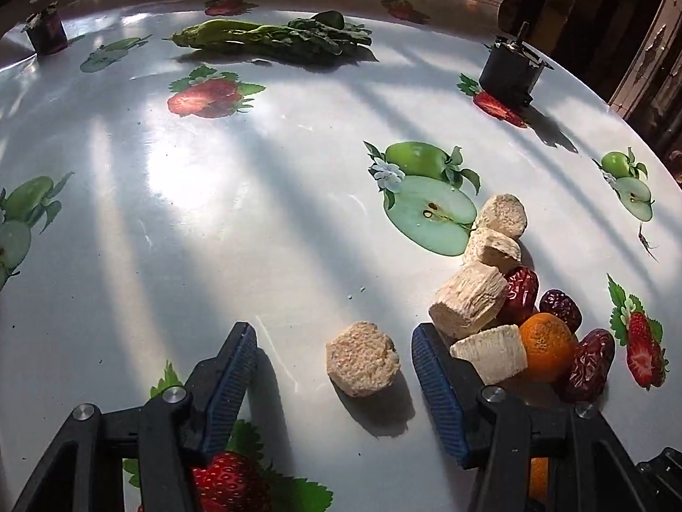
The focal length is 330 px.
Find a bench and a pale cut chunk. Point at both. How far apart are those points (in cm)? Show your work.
Bench: at (240, 225), depth ≈ 15.3 cm
Pale cut chunk: at (363, 359), depth ≈ 10.9 cm
Gap across the image ≈ 7.4 cm
Depth gap = 15.3 − 10.9 = 4.4 cm
Total distance = √(gap across the image² + depth gap²) = √(7.4² + 4.4²) = 8.6 cm
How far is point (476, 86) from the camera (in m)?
0.295
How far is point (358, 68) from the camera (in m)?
0.268
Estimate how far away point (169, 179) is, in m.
0.164
